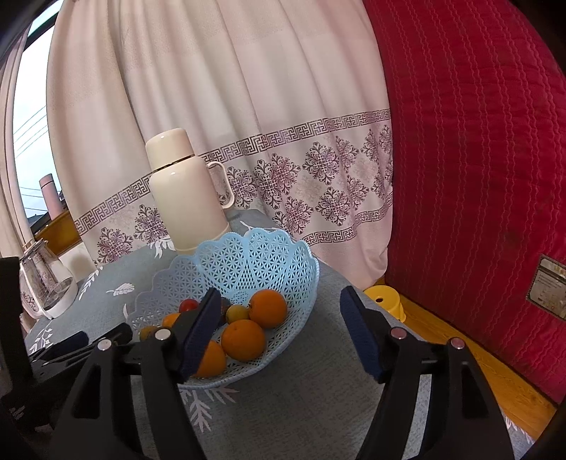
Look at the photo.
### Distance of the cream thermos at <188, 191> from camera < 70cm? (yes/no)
yes

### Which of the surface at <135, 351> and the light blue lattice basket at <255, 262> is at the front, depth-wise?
the surface at <135, 351>

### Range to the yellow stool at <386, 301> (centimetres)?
88.0cm

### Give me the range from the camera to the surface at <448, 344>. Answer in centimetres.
6.2cm

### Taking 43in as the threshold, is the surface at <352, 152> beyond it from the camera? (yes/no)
no

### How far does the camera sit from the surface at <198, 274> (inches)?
11.2in

